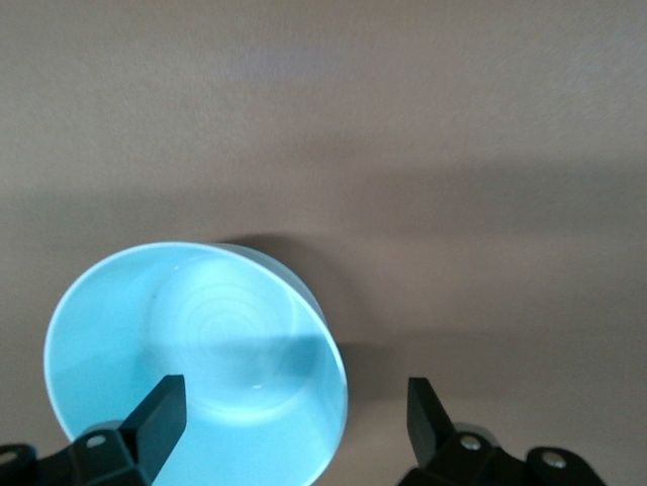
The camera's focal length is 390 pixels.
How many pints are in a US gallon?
There are 8 pints in a US gallon.
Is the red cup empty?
The cup looks empty, but it's light blue, not red.
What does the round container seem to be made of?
Plastic
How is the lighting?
Dim and uneven, with soft shadows
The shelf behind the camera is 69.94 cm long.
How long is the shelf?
69.94 cm
What's the depth of the bowl located at (197, 349) in this frame? Answer in a sentence.
It's about 0.189m away.
